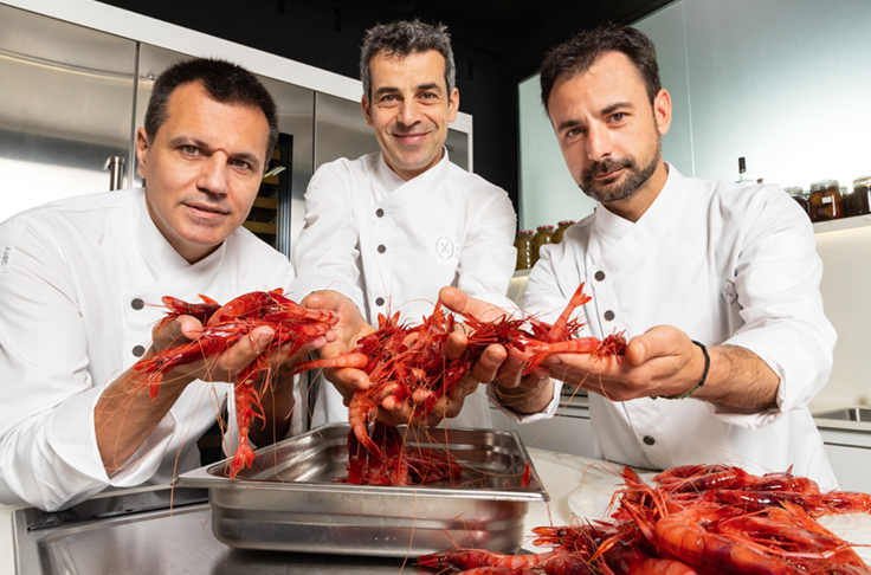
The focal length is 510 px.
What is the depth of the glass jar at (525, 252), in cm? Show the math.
Edge pixels: (524, 230), (523, 269)
True size ≈ 32.5 cm
Size in pixels = √((524 - 523)² + (269 - 230)²) = 39 px
Distance = focal length · true size / size in pixels = 510 · 32.5 / 39 = 425.0 cm
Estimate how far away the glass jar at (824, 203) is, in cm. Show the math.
Edge pixels: (826, 180), (826, 220)
True size ≈ 22.4 cm
Size in pixels = 220 - 180 = 40 px
Distance = focal length · true size / size in pixels = 510 · 22.4 / 40 = 285.6 cm
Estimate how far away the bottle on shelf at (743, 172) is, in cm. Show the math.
Edge pixels: (744, 156), (744, 184)
True size ≈ 18.3 cm
Size in pixels = 184 - 156 = 28 px
Distance = focal length · true size / size in pixels = 510 · 18.3 / 28 = 333.3 cm
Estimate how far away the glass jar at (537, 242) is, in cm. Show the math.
Edge pixels: (538, 226), (535, 263)
True size ≈ 29.5 cm
Size in pixels = √((538 - 535)² + (263 - 226)²) = 37 px
Distance = focal length · true size / size in pixels = 510 · 29.5 / 37 = 406.6 cm
